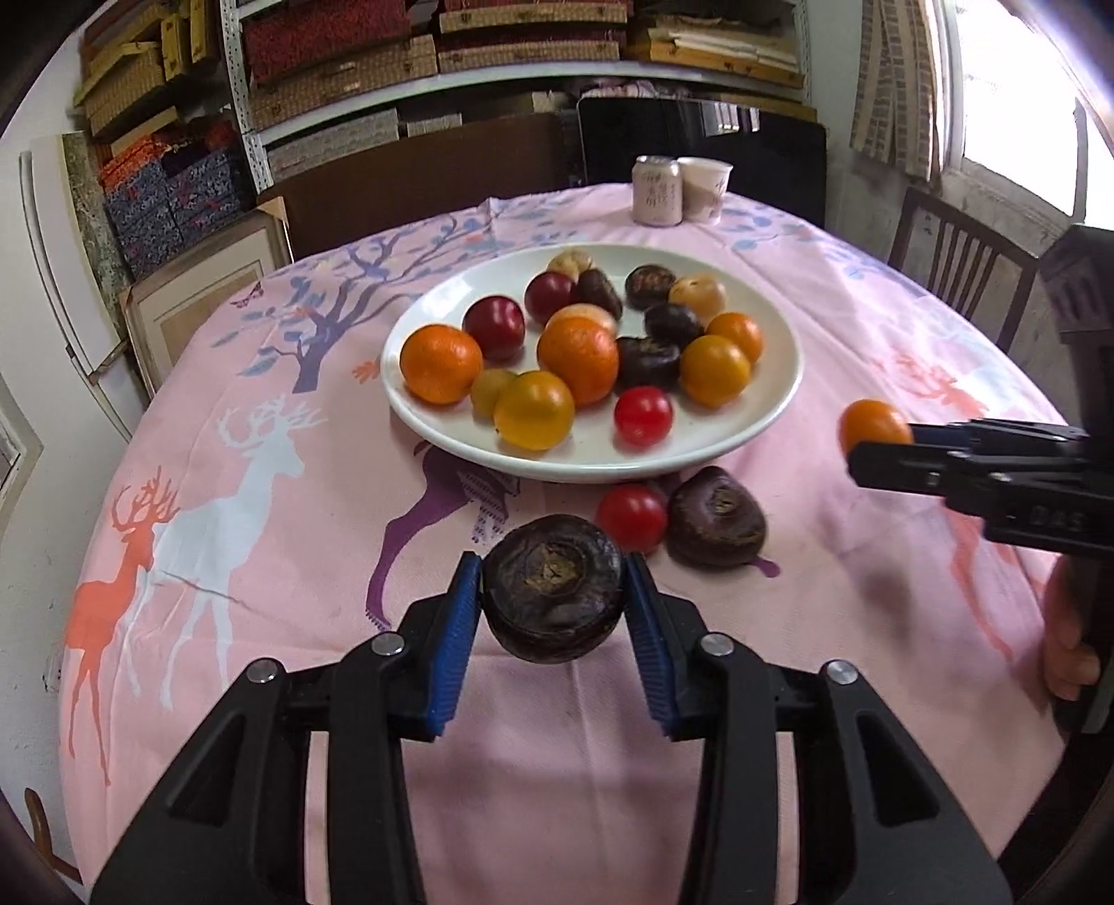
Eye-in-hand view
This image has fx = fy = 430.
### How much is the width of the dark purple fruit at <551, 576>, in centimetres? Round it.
Roughly 4 cm.

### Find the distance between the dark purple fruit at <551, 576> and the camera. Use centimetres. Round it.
Roughly 12 cm.

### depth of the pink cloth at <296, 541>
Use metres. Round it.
Roughly 0.19 m.

